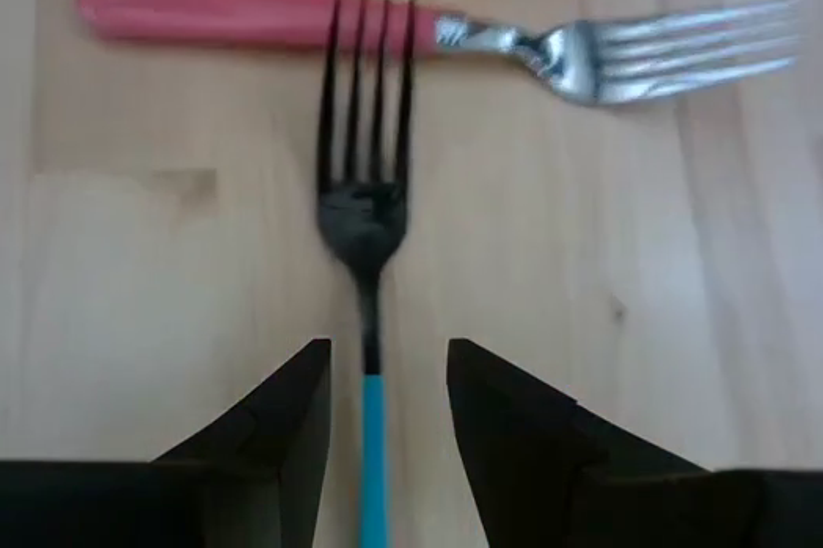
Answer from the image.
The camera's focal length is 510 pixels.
<question>What's the sideways correction so the jaws line up with the fork at x=362, y=197, in mm?</question>
<answer>left by 5</answer>
<question>How far past the fingertips, in the pointing direction, is the fork at x=362, y=197, in mm? Number only.</question>
<answer>38</answer>
<question>How far is the fork at x=362, y=197 displaced vertically from the end effector's aim, in the end effector frame, in mm?</question>
<answer>up by 27</answer>
